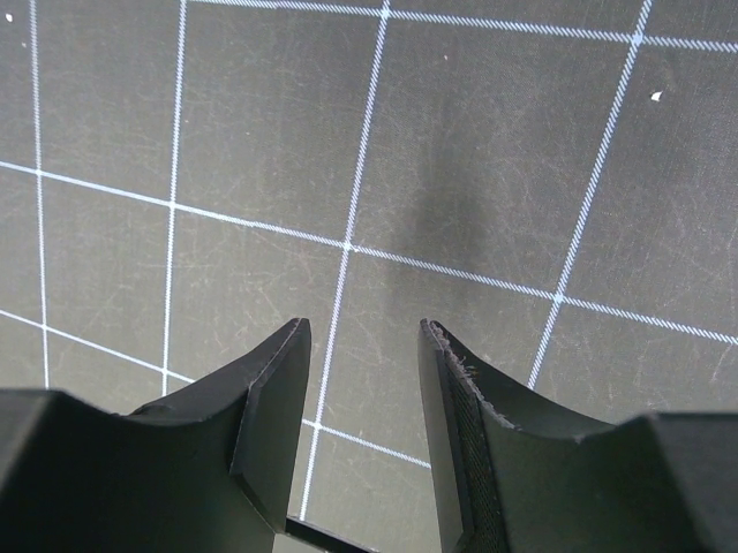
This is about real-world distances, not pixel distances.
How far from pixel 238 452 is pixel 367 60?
0.618ft

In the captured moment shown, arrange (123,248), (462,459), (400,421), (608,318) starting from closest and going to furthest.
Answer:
(462,459)
(608,318)
(400,421)
(123,248)

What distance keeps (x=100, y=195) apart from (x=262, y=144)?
0.118m

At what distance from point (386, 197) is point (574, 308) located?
0.101 meters

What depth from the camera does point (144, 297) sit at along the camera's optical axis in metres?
0.281

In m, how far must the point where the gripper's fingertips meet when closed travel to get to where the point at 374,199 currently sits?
0.091

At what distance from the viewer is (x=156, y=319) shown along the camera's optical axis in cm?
28.2

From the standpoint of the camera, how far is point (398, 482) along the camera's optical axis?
9.99 inches

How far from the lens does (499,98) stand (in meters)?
0.194

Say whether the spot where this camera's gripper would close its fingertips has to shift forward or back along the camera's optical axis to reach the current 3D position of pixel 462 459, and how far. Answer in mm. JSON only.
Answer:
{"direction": "back", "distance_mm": 66}

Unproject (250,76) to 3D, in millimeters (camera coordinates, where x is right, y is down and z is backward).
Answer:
(-61, -101, -227)

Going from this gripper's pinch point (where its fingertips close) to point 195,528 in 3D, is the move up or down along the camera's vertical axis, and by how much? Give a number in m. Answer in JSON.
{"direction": "down", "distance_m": 0.017}

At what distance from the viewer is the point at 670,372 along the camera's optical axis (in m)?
0.197

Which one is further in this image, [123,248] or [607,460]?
[123,248]

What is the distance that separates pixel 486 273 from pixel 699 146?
0.319 ft

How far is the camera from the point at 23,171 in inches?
11.39

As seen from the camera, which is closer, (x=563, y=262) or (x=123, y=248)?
(x=563, y=262)

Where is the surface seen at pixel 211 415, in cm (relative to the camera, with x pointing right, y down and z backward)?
(-2.2, 1.9, -6.3)

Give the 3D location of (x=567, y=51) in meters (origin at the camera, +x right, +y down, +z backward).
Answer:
(0.080, -0.092, -0.183)

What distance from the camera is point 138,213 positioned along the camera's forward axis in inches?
10.56

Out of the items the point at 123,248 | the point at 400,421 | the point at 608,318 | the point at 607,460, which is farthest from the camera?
the point at 123,248

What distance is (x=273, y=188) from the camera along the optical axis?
23.7 cm

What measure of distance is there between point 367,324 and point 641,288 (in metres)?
0.128

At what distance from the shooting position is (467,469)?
80mm

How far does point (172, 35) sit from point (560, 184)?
0.690 ft

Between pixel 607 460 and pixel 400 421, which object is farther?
pixel 400 421

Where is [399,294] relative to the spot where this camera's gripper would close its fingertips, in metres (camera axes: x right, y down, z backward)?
(0.017, -0.009, -0.079)
